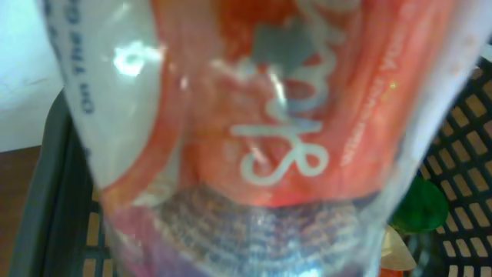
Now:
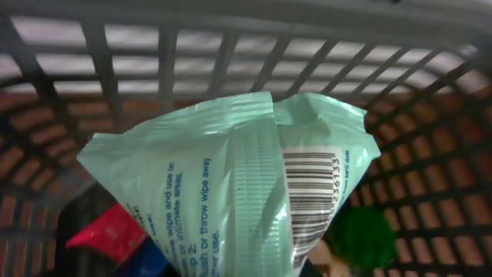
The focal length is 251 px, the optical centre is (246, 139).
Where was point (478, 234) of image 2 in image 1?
out of view
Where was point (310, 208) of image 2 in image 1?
moved
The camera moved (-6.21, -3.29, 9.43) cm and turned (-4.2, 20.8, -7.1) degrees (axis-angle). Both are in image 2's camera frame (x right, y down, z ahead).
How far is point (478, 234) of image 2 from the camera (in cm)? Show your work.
In image 1: out of view, so can't triangulate
Depth by eye ≈ 22.2 cm
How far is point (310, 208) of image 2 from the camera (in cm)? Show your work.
In image 1: it moved, so can't triangulate
Depth by eye ≈ 5.5 cm
